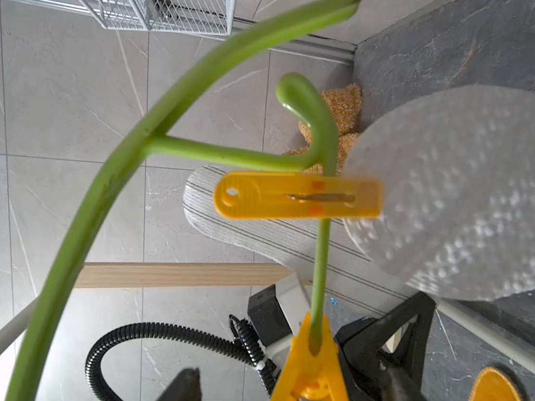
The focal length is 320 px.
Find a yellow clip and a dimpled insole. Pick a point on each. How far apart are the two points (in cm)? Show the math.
Yellow clip: at (252, 194), depth ≈ 9.4 cm
Dimpled insole: at (521, 204), depth ≈ 11.8 cm
Difference across the image ≈ 9.6 cm
Depth difference = 11.8 − 9.4 = 2.4 cm
Straight-line distance = √(difference across the image² + depth difference²) = √(9.6² + 2.4²) = 9.9 cm
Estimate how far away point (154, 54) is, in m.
0.661
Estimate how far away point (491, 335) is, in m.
0.320
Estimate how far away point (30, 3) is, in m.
0.589
